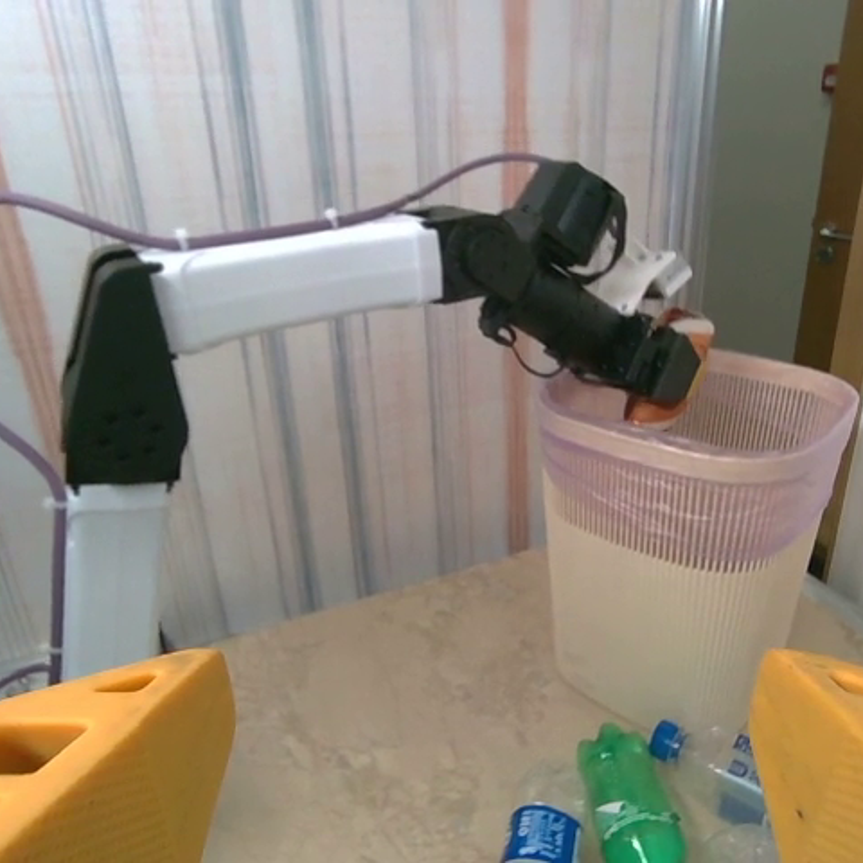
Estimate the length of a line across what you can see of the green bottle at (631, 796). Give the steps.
Physical size ≈ 5.6 cm
Opposite edges: (591, 807), (663, 788)
Size in the image = √((663 − 591)² + (807 − 788)²) = 74 px
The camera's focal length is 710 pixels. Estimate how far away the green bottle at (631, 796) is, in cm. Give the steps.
Depth = focal length × physical size / size in the image = 710 × 5.6 / 74 = 53.7 cm
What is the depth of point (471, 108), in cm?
78.0
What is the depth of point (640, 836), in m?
0.502
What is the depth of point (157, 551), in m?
0.445
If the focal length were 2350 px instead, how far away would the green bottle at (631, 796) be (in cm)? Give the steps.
Depth = focal length × physical size / size in the image = 2350 × 5.6 / 74 = 177.8 cm
